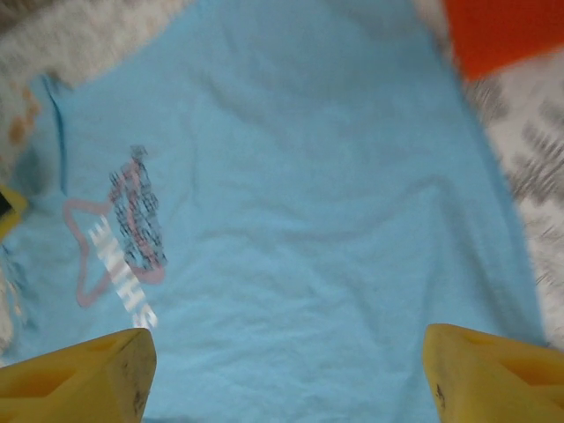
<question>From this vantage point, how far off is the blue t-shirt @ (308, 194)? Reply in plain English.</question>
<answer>It's 292 mm away.</answer>
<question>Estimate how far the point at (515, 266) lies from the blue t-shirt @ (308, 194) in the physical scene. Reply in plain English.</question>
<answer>Roughly 157 mm.</answer>
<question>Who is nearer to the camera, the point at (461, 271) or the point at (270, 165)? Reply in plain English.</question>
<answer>Closer: the point at (461, 271)</answer>
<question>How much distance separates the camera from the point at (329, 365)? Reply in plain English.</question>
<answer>The depth is 274 mm.</answer>
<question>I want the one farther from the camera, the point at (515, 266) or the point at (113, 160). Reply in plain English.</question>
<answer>That would be the point at (113, 160).</answer>
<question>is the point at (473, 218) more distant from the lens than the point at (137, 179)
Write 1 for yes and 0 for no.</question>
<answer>0</answer>
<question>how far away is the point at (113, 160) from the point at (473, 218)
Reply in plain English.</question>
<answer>It's about 371 mm.</answer>
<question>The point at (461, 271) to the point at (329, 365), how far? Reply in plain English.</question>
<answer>124 mm or so.</answer>
